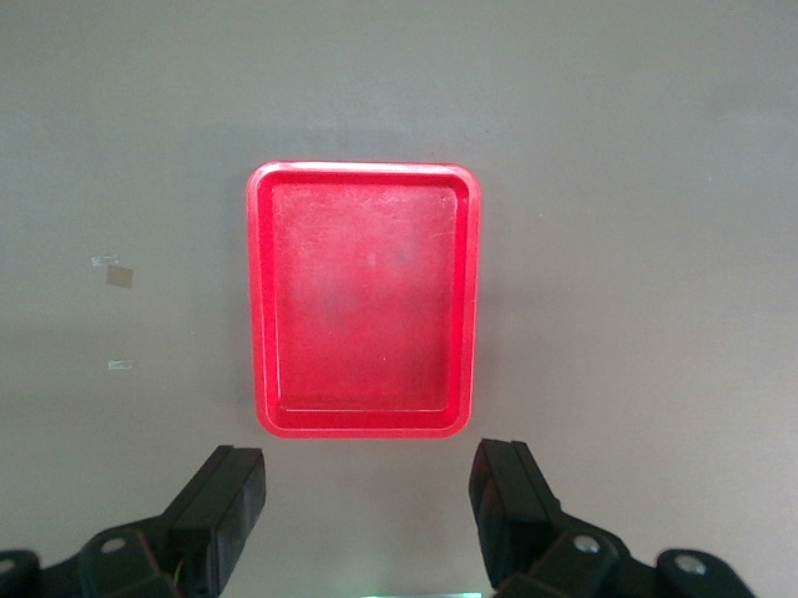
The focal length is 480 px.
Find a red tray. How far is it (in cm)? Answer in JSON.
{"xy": [362, 299], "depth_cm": 59.3}
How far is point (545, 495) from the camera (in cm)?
20.6
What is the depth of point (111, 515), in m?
0.638
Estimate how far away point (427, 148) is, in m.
0.563
